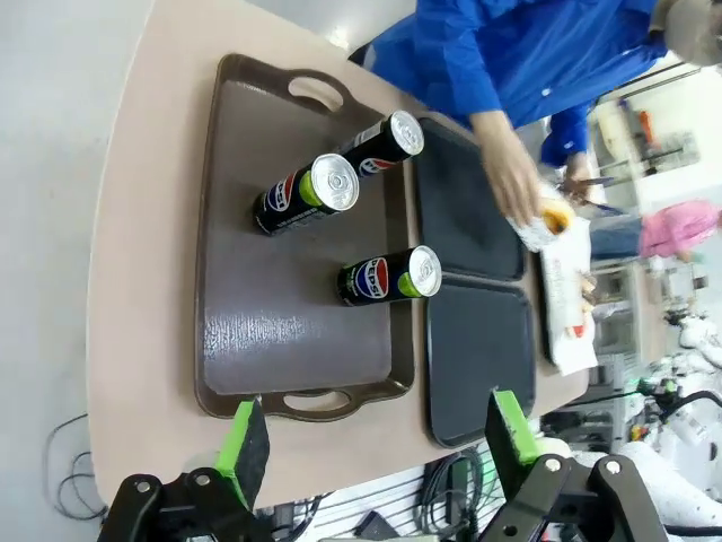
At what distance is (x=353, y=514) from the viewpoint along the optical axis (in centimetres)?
63.7

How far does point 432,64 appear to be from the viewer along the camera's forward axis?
57.3 centimetres

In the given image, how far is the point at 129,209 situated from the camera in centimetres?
32.6

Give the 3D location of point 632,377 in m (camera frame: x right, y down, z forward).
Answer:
(1.529, 0.498, 1.993)

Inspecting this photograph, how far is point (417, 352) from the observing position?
1.862 feet

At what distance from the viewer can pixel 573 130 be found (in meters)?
0.73

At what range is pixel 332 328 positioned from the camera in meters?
0.47

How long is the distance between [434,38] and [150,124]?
0.44 meters

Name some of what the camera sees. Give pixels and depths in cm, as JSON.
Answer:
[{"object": "brown tray", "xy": [293, 339], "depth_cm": 43.1}, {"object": "cans", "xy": [392, 277], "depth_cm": 40.9}]

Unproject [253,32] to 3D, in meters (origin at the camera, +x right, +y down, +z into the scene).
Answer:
(-0.147, -0.329, 0.431)

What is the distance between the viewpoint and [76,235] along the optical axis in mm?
823

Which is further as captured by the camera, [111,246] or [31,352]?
[31,352]

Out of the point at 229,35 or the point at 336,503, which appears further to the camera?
the point at 336,503

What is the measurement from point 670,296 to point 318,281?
10.020 feet

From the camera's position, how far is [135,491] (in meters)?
0.08

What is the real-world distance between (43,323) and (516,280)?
108.1 centimetres

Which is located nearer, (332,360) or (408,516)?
(332,360)

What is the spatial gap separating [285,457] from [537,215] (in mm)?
489
